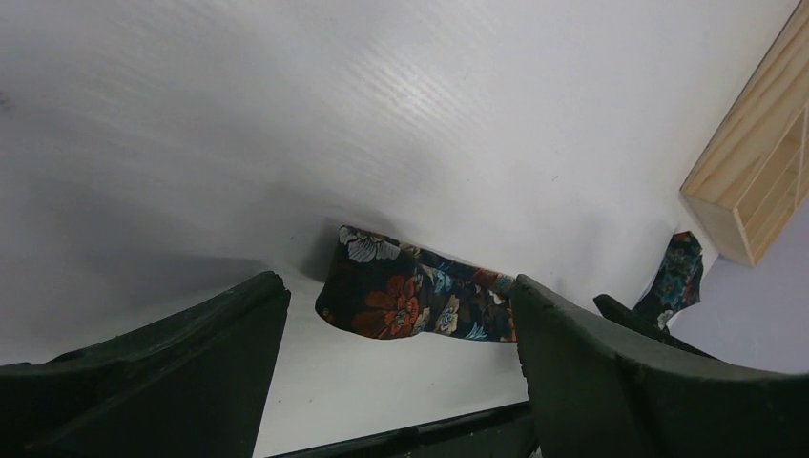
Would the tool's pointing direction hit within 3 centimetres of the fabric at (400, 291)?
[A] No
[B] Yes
B
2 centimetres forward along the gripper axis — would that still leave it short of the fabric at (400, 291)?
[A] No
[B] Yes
A
